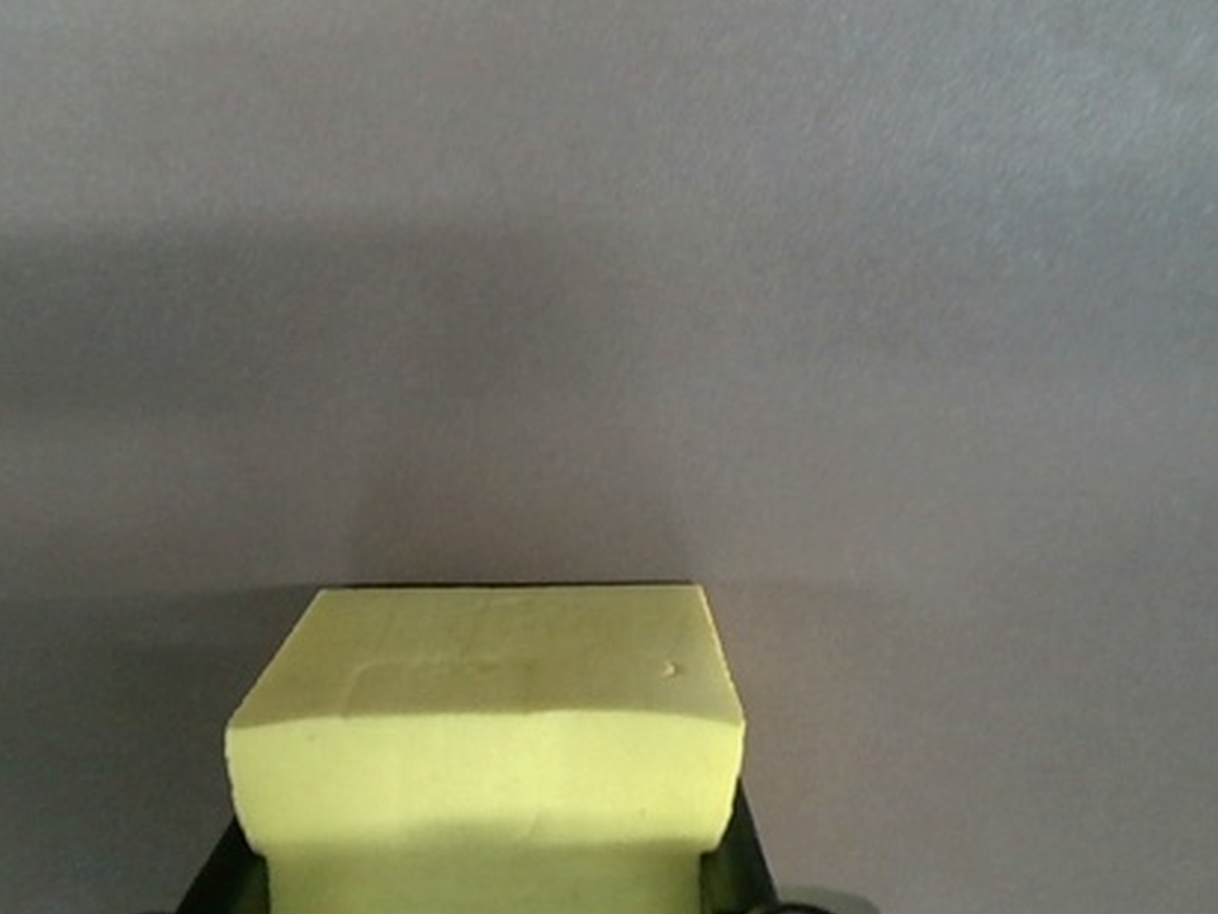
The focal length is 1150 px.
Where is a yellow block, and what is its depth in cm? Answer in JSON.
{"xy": [483, 776], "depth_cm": 12.9}
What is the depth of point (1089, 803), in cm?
19.4
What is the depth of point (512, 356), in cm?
18.4
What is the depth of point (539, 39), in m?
0.17
